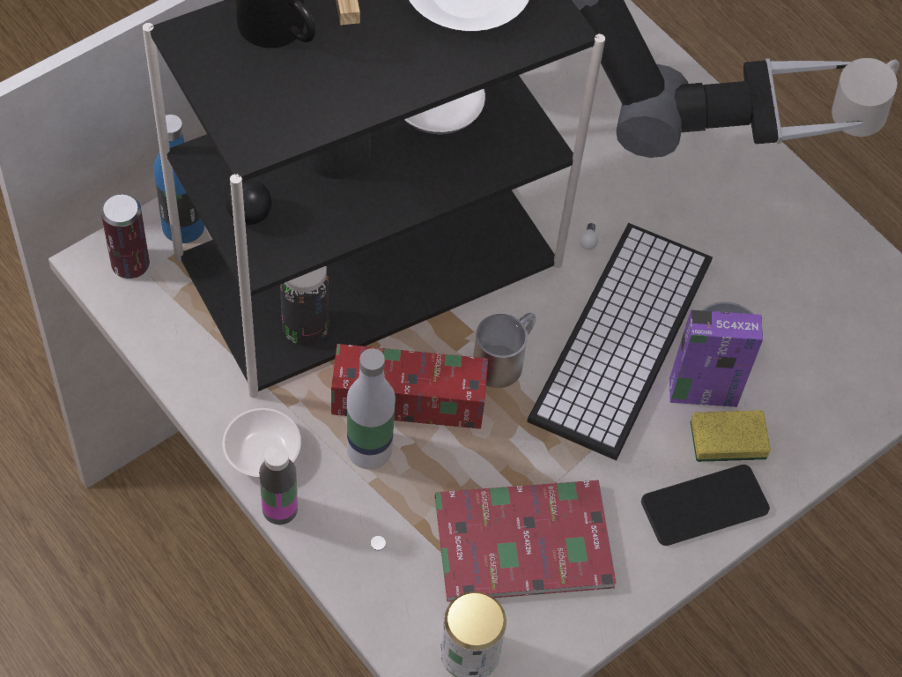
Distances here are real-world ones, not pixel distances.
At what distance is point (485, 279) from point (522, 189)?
0.176m

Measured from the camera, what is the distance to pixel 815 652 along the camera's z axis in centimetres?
309.2

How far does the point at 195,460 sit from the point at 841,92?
1.384 m

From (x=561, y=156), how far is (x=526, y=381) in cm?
31.5

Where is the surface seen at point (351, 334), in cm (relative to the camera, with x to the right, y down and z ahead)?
(-13.5, -0.5, 242.6)

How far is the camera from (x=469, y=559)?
2.255 metres

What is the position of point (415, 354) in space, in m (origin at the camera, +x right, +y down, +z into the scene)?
(-0.047, 0.021, 2.341)

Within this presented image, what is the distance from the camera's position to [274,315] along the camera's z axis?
2.436 m

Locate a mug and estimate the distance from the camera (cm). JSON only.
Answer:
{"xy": [865, 94], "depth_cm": 243.1}

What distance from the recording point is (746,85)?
8.080 feet

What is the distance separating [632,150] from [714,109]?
0.415 ft

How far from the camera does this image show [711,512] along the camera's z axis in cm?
231.7

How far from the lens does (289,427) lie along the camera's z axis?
233.8cm

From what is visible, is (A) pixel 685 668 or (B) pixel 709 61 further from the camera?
(B) pixel 709 61

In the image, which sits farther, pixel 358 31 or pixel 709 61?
pixel 709 61

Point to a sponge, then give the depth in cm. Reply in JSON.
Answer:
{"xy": [730, 435], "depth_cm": 235.9}

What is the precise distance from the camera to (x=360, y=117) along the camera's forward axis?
202.9 centimetres

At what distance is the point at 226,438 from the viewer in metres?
2.320

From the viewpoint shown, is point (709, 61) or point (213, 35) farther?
point (709, 61)
